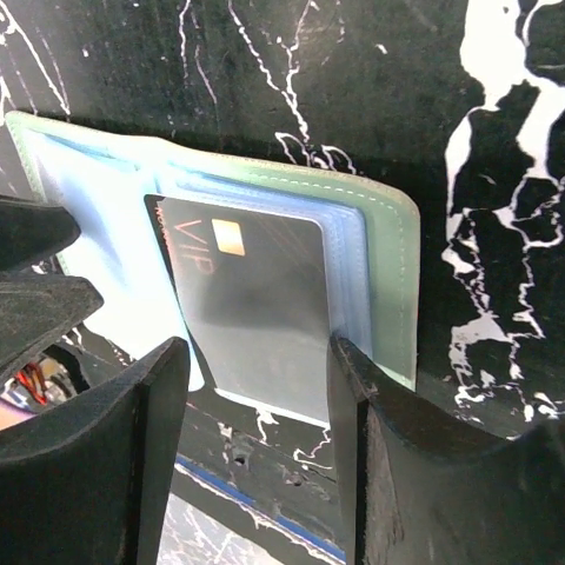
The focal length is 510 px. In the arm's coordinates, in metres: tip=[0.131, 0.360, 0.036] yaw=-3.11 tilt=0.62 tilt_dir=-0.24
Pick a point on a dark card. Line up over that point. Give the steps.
Dark card: at (247, 256)
Going straight down, the gripper lands at: (280, 320)
Offset right in the picture ≈ -0.011 m
Offset up in the picture ≈ 0.020 m
Picture right, in the arm's axes = (cos(yaw), sin(yaw)) = (cos(-3.11), sin(-3.11)) = (-1.000, -0.032)
Picture up, in the arm's axes = (-sin(yaw), cos(yaw)) = (0.032, -1.000)
Move = offset right × picture right + offset up × picture up = -0.011 × (-1.000, -0.032) + 0.020 × (0.032, -1.000) = (0.012, -0.020) m
New position = tip + move = (0.131, 0.360) + (0.012, -0.020) = (0.143, 0.340) m
Distance to move = √(0.012² + (-0.020)²) = 0.023 m
Lined up already (within 0.02 m)? 0.023 ≥ 0.02, so no
